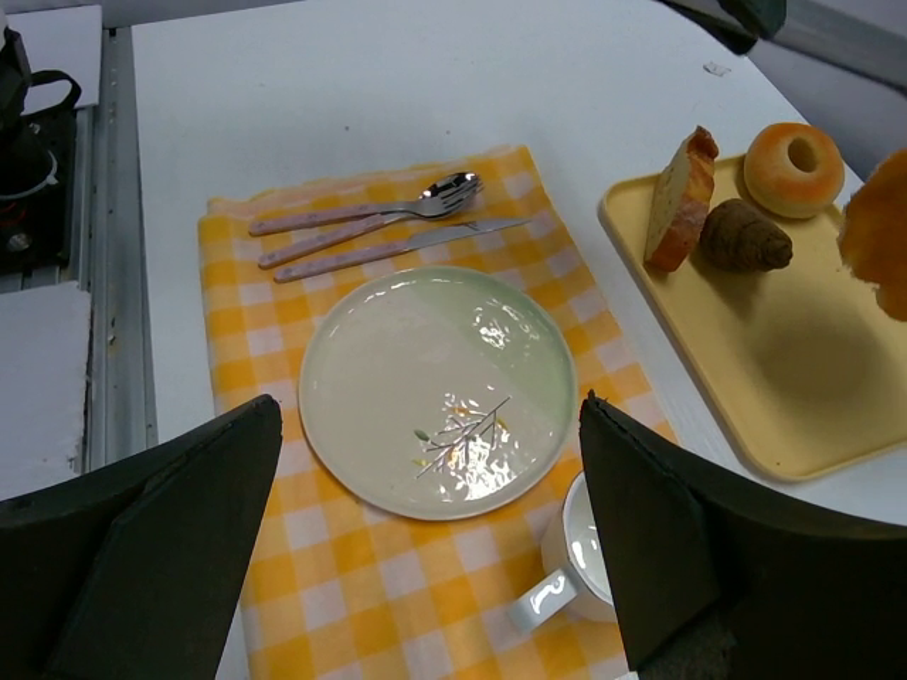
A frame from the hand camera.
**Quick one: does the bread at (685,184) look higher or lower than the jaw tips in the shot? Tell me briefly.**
The bread at (685,184) is higher in the shot.

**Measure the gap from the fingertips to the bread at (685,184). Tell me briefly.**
My estimate: 38.2 centimetres.

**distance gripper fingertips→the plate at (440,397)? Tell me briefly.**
Estimated at 27.2 centimetres.

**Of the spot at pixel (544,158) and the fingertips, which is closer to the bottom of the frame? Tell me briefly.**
The fingertips are nearer the bottom of the frame than the spot at pixel (544,158).

